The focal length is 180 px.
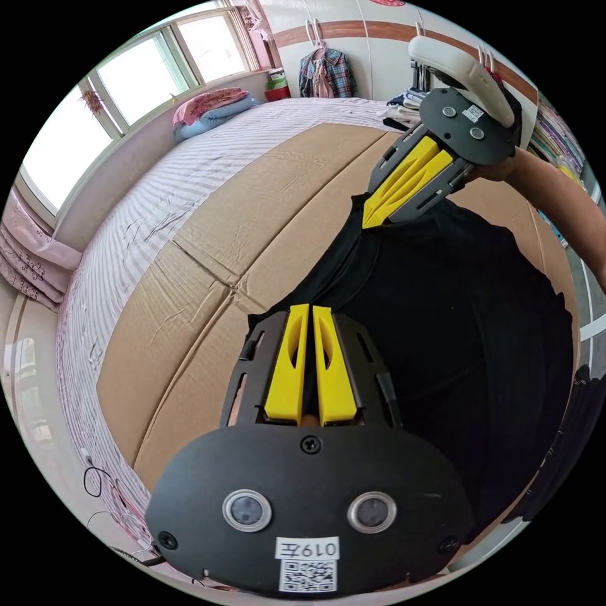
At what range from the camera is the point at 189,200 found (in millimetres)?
447

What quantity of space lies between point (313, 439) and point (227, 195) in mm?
475

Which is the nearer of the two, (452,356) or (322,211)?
(452,356)

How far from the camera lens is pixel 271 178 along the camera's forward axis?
34.5cm

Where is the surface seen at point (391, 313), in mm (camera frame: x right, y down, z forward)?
(103, 6, 199)

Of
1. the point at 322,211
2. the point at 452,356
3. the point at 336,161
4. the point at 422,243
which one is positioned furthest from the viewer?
the point at 336,161

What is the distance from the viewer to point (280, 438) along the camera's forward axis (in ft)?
0.159

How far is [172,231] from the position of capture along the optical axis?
0.404 m

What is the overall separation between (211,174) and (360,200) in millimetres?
574

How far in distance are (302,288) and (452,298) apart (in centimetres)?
20.4

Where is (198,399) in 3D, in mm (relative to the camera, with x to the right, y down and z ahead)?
(-157, 134, 211)

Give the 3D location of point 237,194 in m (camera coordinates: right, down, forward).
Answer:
(-0.160, -0.264, 0.345)

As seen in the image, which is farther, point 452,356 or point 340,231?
point 340,231

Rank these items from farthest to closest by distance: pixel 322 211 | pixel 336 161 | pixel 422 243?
1. pixel 336 161
2. pixel 322 211
3. pixel 422 243

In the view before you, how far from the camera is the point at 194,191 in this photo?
0.462 m

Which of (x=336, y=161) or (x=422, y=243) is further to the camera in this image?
(x=336, y=161)

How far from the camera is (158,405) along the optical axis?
21.6 centimetres

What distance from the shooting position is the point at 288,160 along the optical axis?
366 millimetres

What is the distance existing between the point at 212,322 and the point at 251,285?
8.2 centimetres

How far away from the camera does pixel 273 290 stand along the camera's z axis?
0.806 ft

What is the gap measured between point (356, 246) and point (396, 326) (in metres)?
0.124

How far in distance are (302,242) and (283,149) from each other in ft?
1.286

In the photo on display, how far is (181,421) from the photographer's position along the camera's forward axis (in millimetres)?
204
